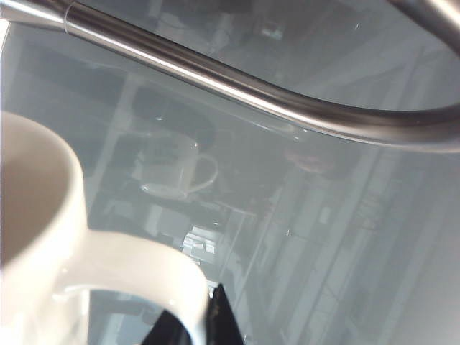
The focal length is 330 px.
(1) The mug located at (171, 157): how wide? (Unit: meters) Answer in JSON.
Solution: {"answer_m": 0.078}
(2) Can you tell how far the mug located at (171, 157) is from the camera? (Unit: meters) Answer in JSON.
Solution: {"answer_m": 0.329}
